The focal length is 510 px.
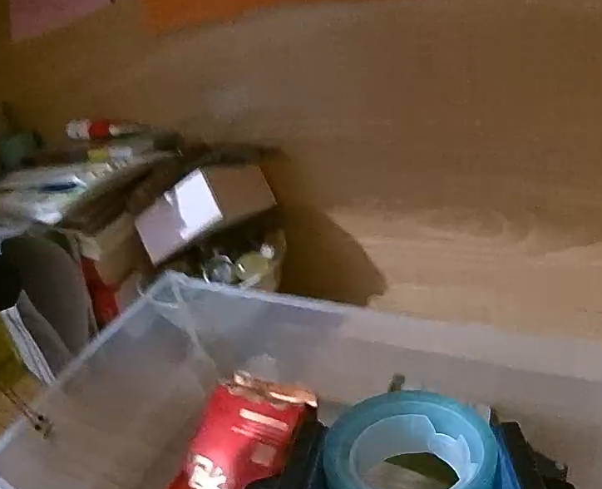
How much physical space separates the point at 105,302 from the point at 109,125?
147 millimetres

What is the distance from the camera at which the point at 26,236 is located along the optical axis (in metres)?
0.305

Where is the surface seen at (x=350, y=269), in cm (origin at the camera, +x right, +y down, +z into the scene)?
(3.7, 1.8, 38.1)

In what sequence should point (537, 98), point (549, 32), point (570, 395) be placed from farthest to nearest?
point (537, 98)
point (549, 32)
point (570, 395)

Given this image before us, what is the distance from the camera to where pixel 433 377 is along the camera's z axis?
0.237m

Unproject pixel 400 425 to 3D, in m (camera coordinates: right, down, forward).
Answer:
(0.023, 0.043, 0.116)

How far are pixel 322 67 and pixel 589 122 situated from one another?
168 mm

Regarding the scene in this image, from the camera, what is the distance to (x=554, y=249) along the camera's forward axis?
304 millimetres

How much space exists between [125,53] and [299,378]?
28.6 centimetres

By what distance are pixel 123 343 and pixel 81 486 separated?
82 mm

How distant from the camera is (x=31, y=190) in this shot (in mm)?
336

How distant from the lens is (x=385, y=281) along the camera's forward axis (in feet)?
1.223

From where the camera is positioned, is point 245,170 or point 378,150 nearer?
point 378,150

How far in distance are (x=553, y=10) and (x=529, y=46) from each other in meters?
0.026

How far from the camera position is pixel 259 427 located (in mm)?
248

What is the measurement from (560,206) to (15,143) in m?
0.481

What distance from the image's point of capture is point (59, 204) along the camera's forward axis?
29.6 centimetres

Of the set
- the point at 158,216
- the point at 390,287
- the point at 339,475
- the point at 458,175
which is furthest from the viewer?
the point at 390,287

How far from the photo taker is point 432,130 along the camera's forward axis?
0.306 meters

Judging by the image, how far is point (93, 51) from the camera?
39.2 centimetres

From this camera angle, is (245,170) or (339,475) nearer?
(339,475)

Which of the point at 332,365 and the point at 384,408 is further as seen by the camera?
the point at 332,365

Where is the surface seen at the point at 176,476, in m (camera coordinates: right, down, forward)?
(-0.070, 0.118, 0.246)
